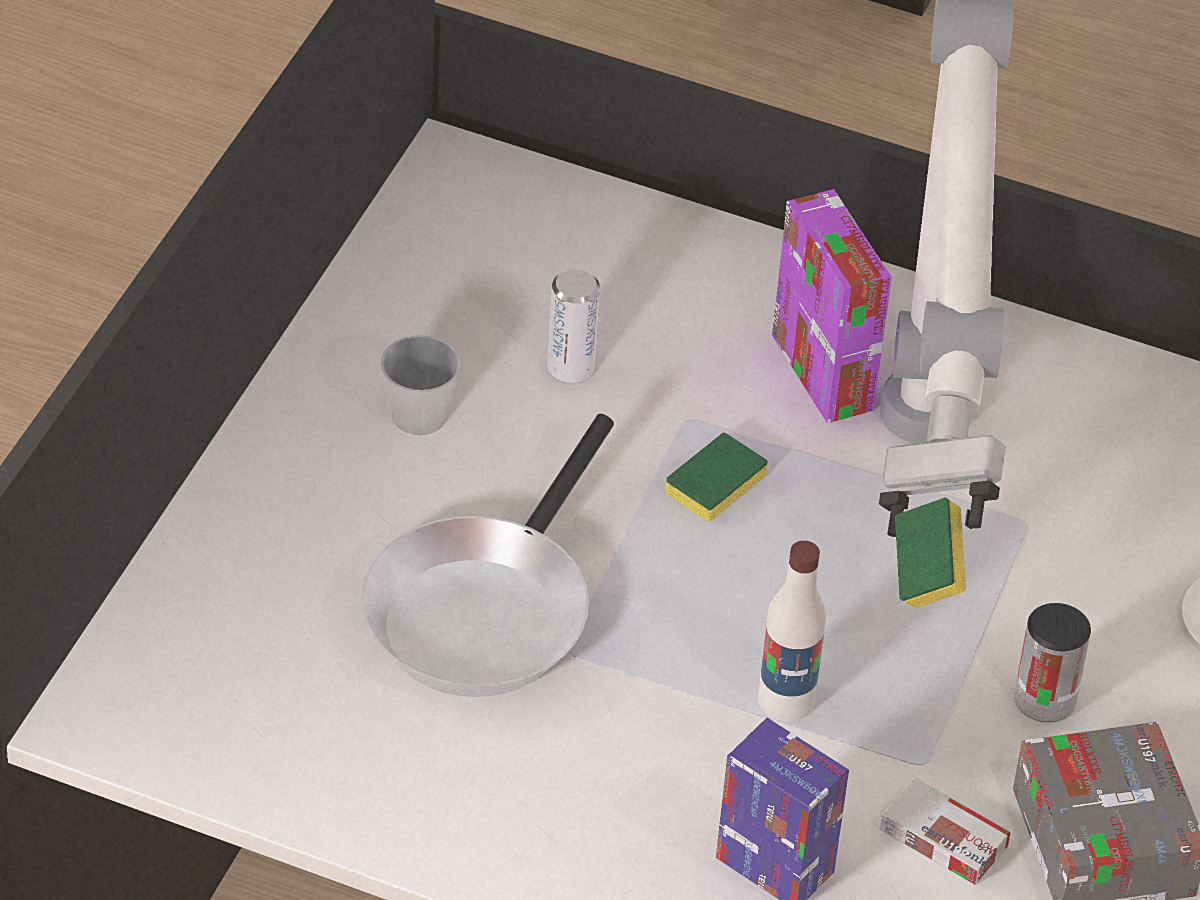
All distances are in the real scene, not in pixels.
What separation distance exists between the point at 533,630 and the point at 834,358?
469 mm

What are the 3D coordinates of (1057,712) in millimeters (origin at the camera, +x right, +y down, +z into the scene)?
(478, 274, 4412)

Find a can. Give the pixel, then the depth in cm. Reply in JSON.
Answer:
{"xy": [573, 326], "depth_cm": 466.5}

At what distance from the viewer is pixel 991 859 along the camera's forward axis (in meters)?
4.28

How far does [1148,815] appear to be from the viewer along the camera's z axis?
4.24 meters

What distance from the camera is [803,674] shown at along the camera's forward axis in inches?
171.49

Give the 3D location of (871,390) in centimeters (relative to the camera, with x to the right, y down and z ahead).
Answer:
(30.2, -6.6, 470.1)

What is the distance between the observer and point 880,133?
622.7 cm

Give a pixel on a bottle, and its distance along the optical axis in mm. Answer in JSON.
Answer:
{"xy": [793, 639], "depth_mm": 4314}

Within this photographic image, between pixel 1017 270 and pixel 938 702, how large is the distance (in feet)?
2.16

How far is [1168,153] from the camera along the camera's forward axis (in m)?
6.23

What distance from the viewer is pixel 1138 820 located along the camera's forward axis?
13.906 ft

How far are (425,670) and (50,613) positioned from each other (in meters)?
0.40

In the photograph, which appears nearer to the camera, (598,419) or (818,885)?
(818,885)

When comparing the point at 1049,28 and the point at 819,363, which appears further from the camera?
the point at 1049,28

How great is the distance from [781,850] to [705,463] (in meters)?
0.58

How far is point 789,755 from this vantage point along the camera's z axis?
4.16m

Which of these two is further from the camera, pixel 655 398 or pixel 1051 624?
pixel 655 398

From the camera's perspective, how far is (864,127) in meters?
6.24
